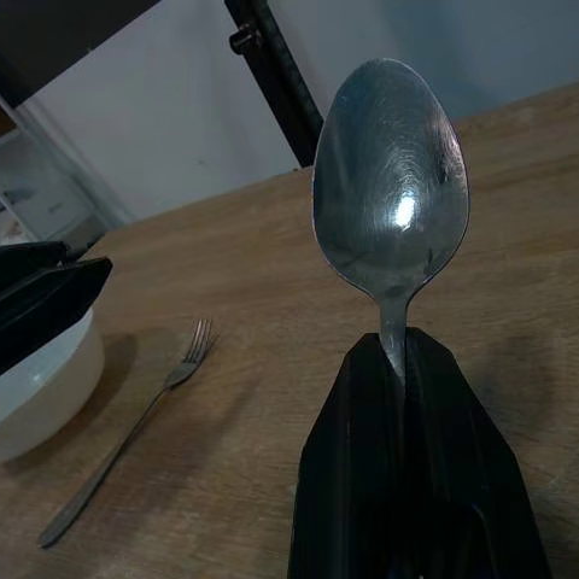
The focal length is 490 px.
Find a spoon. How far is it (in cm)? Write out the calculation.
Pixel: (390, 181)
Opposite edges: (313, 221), (467, 221)
Size in the image = 467 - 313 = 154 px
True size: about 3.9 cm
Distance from the camera = focal length * true size / size in the image = 490 * 3.9 / 154 = 12.4 cm
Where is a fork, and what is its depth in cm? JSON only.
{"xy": [132, 434], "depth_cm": 32.7}
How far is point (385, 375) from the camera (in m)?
0.087
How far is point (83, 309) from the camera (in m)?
0.221
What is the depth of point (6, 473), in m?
0.369
